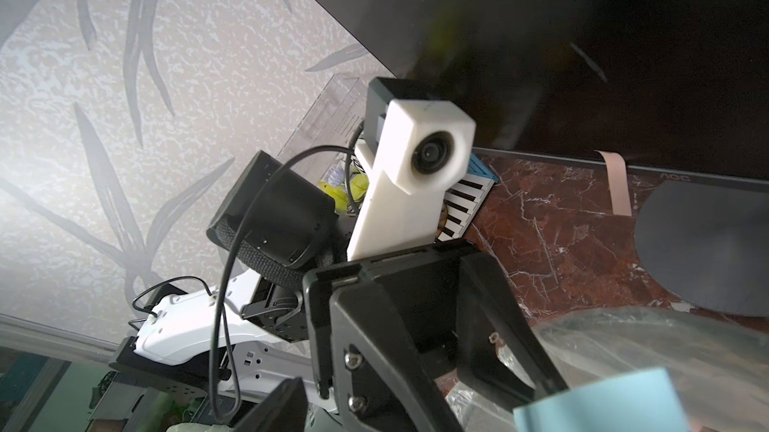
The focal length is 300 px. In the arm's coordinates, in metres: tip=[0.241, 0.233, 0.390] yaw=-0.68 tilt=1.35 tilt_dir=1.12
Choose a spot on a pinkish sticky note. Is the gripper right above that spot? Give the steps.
Pinkish sticky note: pixel (615, 181)
Going straight down, the gripper lands at: (432, 396)
Gap right in the image ≈ 0.077 m
Gap up in the image ≈ 0.213 m
Image right, in the arm's axes = (cos(yaw), sin(yaw)) = (cos(-0.68), sin(-0.68)) = (0.778, -0.629)
Image up, in the arm's axes = (-sin(yaw), cos(yaw)) = (0.629, 0.778)
Move = gap right × image right + gap up × image up = 0.077 × (0.778, -0.629) + 0.213 × (0.629, 0.778) = (0.194, 0.117) m
New position = tip + move = (0.241, 0.233) + (0.194, 0.117) = (0.435, 0.350) m
Length of the move = √(0.194² + 0.117²) = 0.227 m
Lined up (within 0.02 m)? 0.227 ≥ 0.02, so no
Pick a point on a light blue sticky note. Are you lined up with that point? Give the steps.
Light blue sticky note: pixel (606, 428)
Going straight down, the gripper lands at: (432, 396)
Gap right in the image ≈ 0.048 m
Gap up in the image ≈ -0.014 m
Image right, in the arm's axes = (cos(yaw), sin(yaw)) = (cos(-0.68), sin(-0.68)) = (0.778, -0.629)
Image up, in the arm's axes = (-sin(yaw), cos(yaw)) = (0.629, 0.778)
Move = gap right × image right + gap up × image up = 0.048 × (0.778, -0.629) + (-0.014) × (0.629, 0.778) = (0.029, -0.041) m
New position = tip + move = (0.241, 0.233) + (0.029, -0.041) = (0.270, 0.192) m
Length of the move = √(0.029² + (-0.041)²) = 0.050 m
Lined up (within 0.02 m)? 0.050 ≥ 0.02, so no
